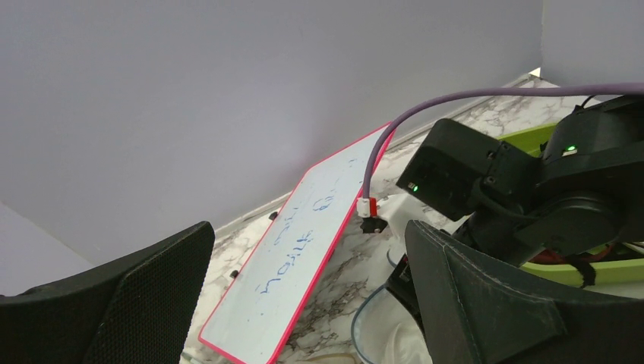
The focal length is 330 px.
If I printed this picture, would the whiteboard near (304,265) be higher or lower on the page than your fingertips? lower
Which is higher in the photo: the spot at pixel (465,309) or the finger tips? the finger tips
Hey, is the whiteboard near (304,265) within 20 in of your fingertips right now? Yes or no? yes
